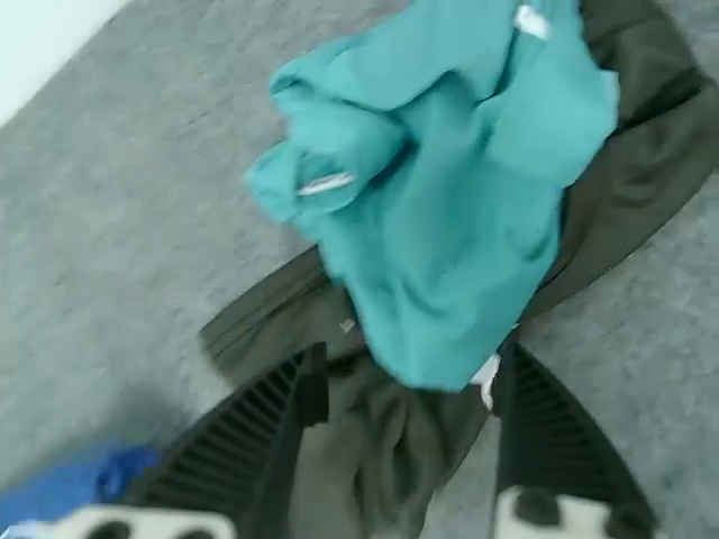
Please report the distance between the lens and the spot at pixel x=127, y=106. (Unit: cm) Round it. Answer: About 34 centimeters
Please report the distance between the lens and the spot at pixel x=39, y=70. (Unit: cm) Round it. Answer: About 35 centimeters
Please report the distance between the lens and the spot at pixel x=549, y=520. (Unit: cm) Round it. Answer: About 7 centimeters
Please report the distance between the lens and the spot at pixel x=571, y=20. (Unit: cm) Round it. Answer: About 21 centimeters
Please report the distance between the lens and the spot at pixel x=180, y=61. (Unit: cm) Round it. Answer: About 33 centimeters
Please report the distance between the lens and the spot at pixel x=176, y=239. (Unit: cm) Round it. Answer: About 31 centimeters
